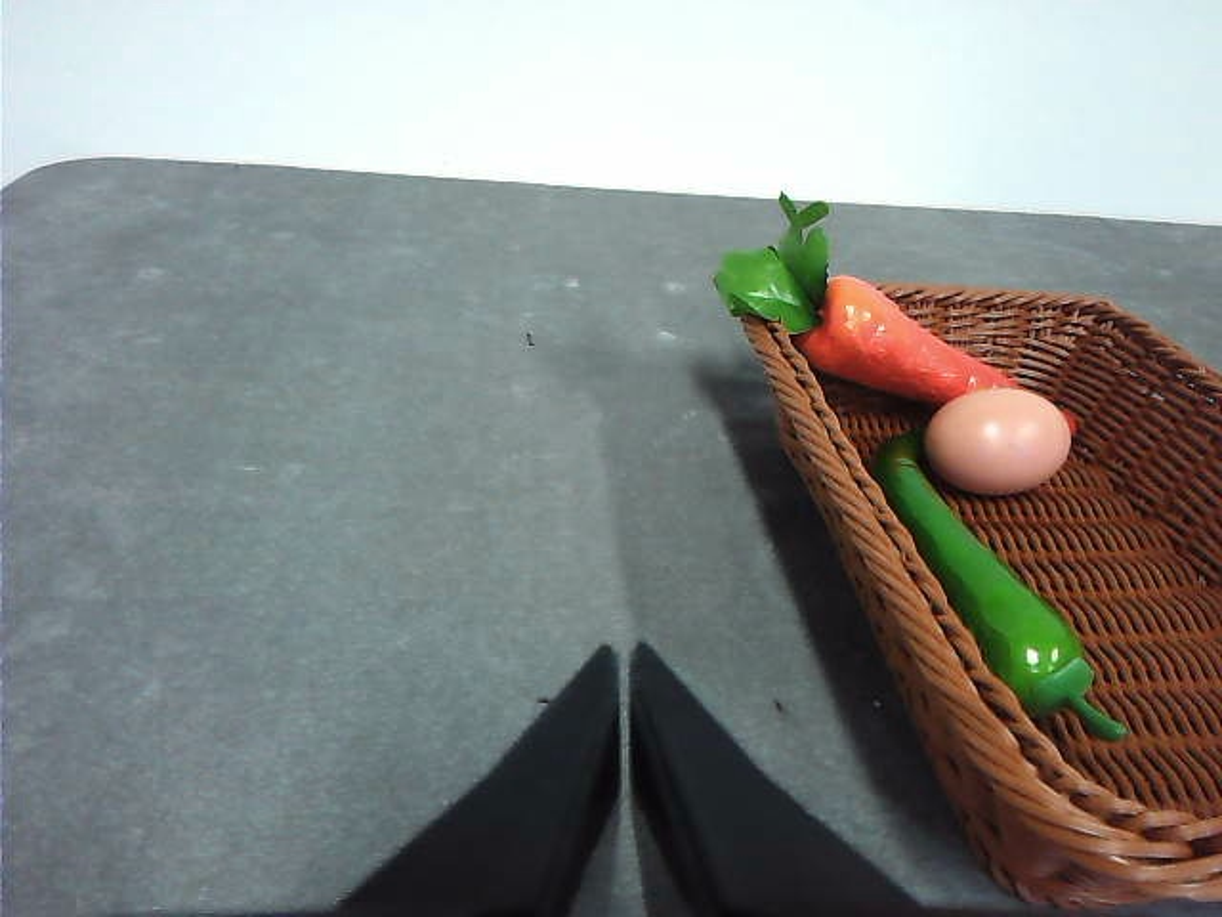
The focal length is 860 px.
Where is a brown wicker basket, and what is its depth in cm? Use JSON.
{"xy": [898, 595], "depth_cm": 23.3}
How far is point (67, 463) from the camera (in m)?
0.350
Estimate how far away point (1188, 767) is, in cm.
25.9
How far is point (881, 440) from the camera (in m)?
0.400
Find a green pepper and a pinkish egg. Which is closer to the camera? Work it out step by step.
Green pepper: pixel (984, 595), depth ≈ 26.7 cm
Pinkish egg: pixel (997, 440), depth ≈ 34.6 cm
Comparison: 26.7 < 34.6
Closer: green pepper
